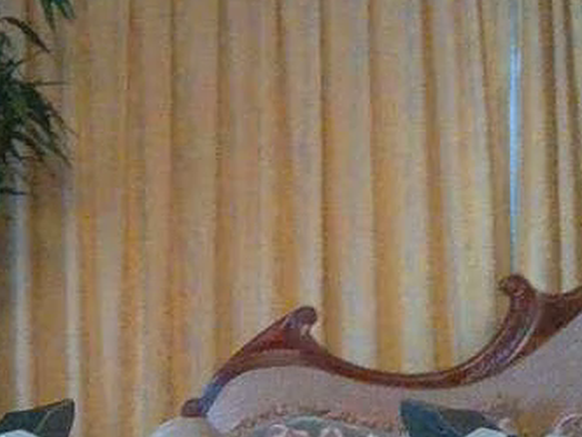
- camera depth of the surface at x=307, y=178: 2.41 m
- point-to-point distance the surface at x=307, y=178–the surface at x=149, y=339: 0.80 m
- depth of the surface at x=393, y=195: 2.41 m
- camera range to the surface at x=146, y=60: 2.44 m
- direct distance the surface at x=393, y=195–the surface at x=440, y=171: 0.17 m
